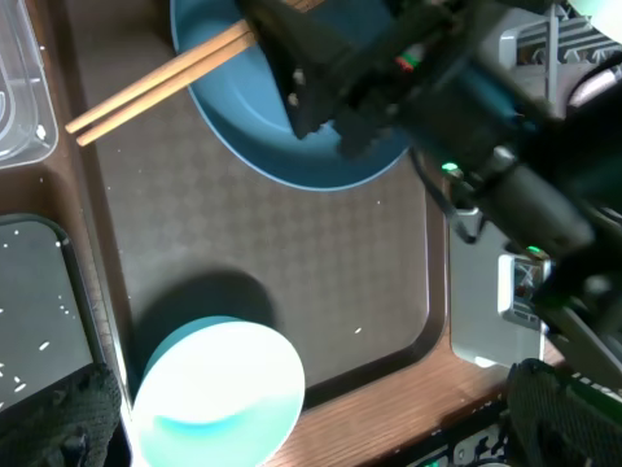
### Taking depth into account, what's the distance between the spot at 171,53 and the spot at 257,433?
About 28.8 centimetres

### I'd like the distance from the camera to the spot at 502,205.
About 19.7 centimetres

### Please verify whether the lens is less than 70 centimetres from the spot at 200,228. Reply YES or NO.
YES

